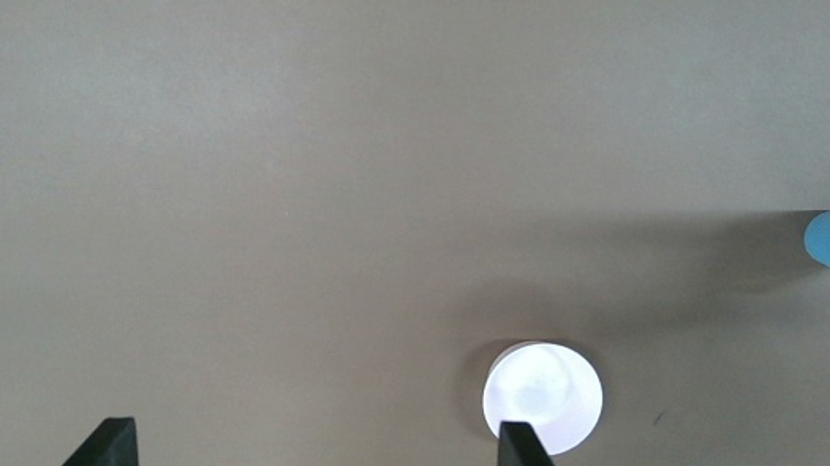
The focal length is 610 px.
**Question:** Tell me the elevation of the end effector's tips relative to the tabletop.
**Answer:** The tips are 48.0 cm up.

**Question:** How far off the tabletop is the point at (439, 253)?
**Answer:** It's 0.0 cm up.

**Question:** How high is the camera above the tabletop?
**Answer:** The camera is at 63.4 cm.

